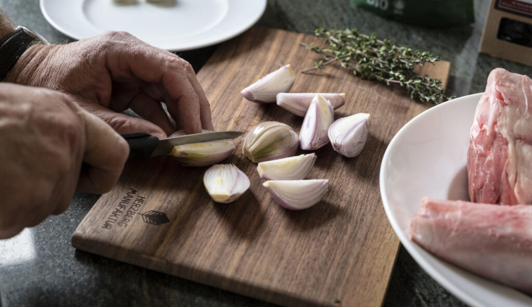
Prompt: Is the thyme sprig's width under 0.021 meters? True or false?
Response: false

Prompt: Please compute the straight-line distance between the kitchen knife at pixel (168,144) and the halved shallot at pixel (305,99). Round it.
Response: Roughly 0.15 meters.

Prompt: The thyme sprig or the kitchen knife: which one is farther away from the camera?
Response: The farther one is the thyme sprig.

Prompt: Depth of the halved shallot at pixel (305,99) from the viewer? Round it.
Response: About 0.67 meters from the camera.

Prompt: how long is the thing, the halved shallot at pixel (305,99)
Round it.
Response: Approximately 0.06 meters.

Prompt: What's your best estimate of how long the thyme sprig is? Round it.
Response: About 0.16 meters.

